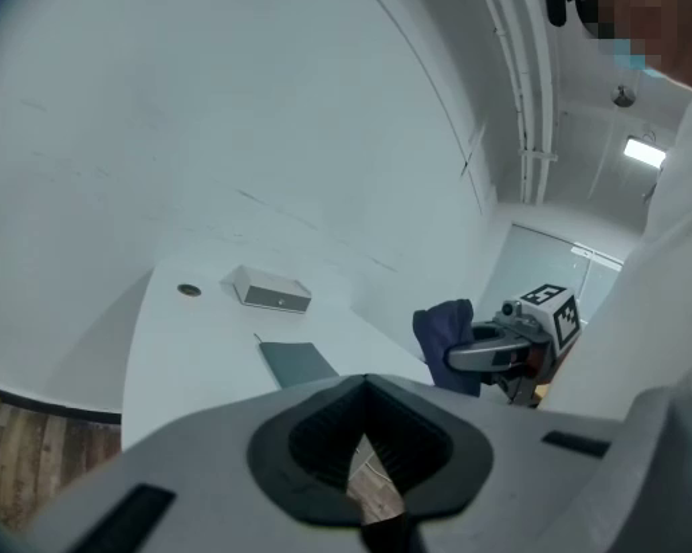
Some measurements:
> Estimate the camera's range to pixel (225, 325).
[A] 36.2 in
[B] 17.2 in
B
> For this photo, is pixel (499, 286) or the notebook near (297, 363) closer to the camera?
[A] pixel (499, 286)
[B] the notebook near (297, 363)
B
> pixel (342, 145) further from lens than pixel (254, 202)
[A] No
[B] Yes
B
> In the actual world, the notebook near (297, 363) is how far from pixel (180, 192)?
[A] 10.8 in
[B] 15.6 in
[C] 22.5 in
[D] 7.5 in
C
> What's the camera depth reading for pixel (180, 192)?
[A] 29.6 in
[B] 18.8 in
B
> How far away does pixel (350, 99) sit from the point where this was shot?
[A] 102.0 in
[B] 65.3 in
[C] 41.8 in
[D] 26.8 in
D
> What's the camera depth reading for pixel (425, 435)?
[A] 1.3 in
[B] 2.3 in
B
